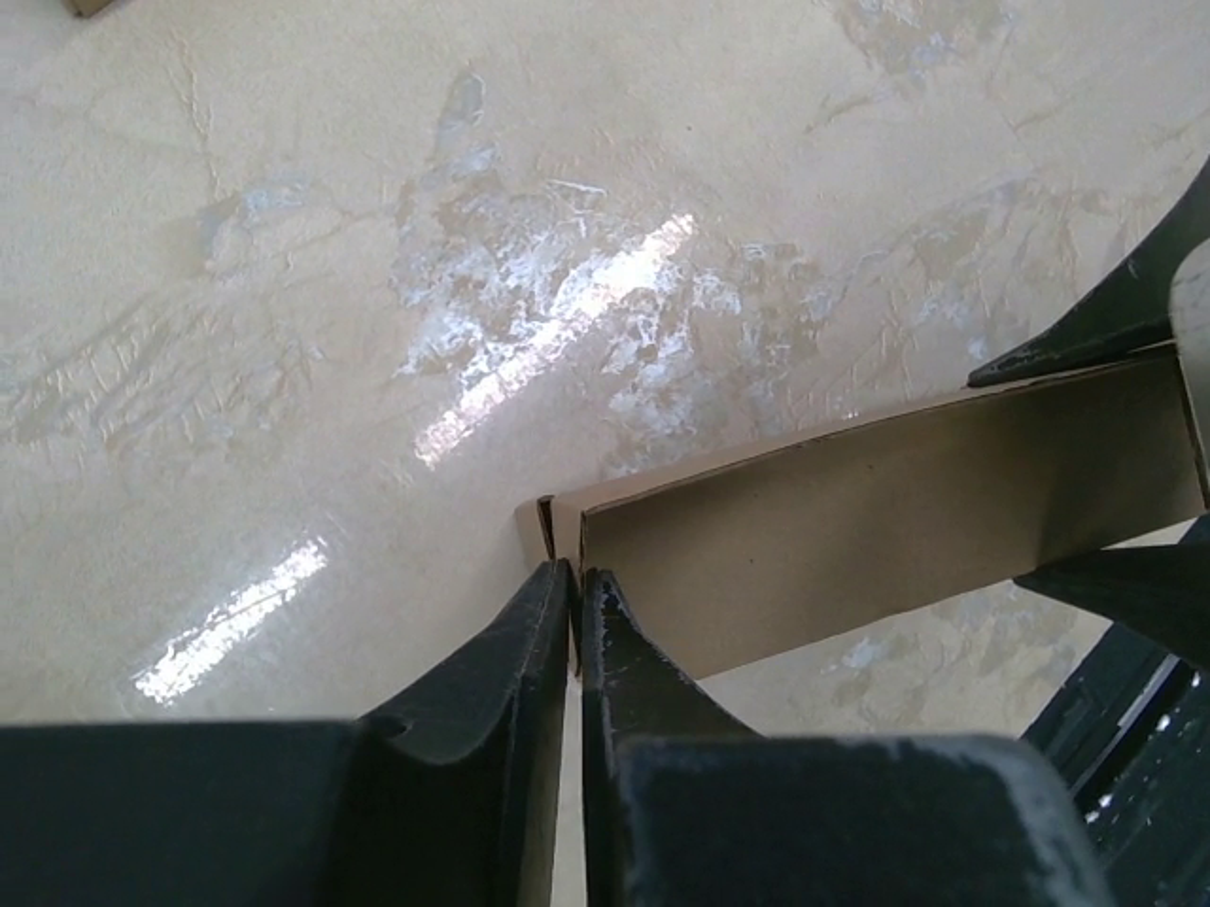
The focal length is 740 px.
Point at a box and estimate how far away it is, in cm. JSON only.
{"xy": [749, 552], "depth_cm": 17.4}
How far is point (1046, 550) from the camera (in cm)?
19.2
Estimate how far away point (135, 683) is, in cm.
23.8
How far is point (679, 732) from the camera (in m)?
0.073
